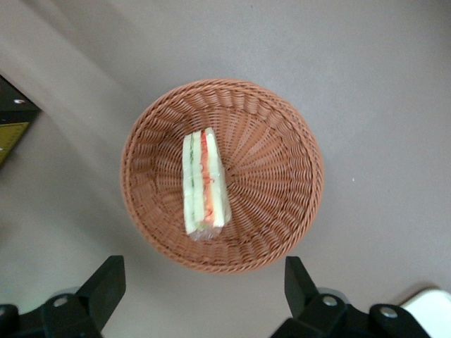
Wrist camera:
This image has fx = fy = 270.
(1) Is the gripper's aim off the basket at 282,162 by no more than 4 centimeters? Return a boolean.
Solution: false
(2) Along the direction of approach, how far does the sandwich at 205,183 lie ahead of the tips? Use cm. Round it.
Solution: 19 centimeters
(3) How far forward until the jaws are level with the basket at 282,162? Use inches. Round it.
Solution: 11 inches
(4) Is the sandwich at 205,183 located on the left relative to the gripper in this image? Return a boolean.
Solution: true
